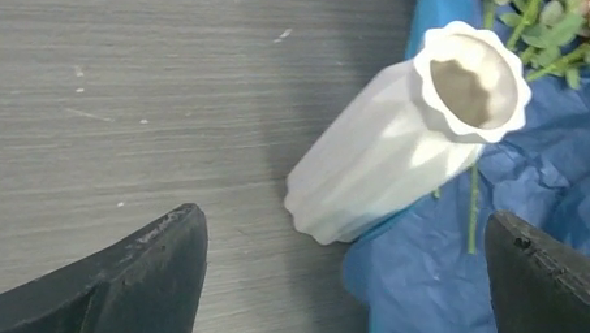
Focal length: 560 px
How far into the scene is the spot at pixel [103, 152], counting from the camera? Tell me briefly.
About 465 millimeters.
Please report the distance between the lens and the spot at pixel [167, 255]. Tell me briefly.
About 121 millimeters.
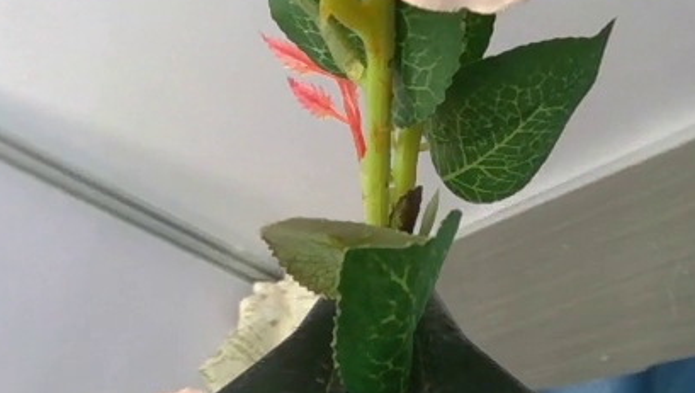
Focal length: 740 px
How far into the scene is the spot at pixel [33, 337], counting from the camera? Tell me briefly.
About 915 millimeters.
Please report the distance between the lens and the spot at pixel [55, 279]. Tell me briefly.
About 955 millimeters.
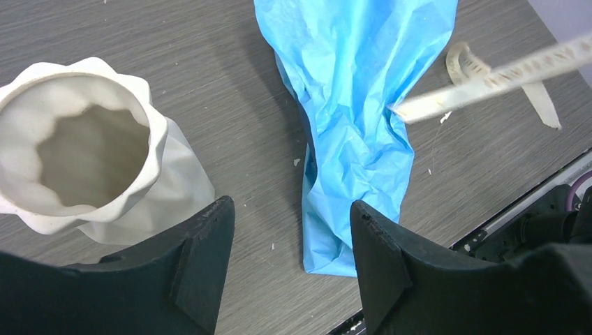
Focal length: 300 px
How far into the scene is the spot at pixel [387, 68], counting from the camera? Tell me briefly.
About 340 millimeters.
Please report the distance between the lens and the spot at pixel [528, 26]. Tell me briefly.
About 507 millimeters.
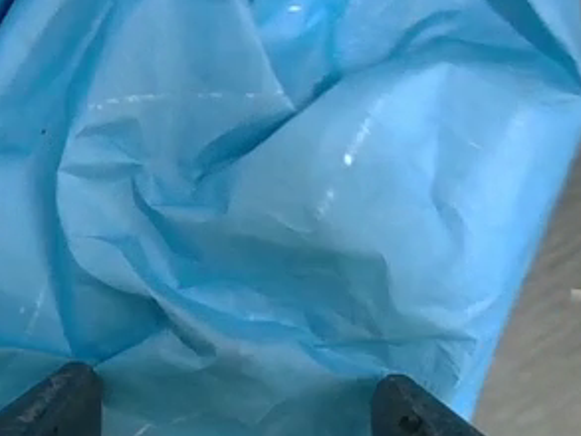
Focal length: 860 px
How far into the scene is the spot at pixel [177, 173], counting from the camera? Tell me briefly.
About 132 millimeters.
Please report the distance between the lens and the spot at pixel [484, 415]. Tell me briefly.
About 179 millimeters.
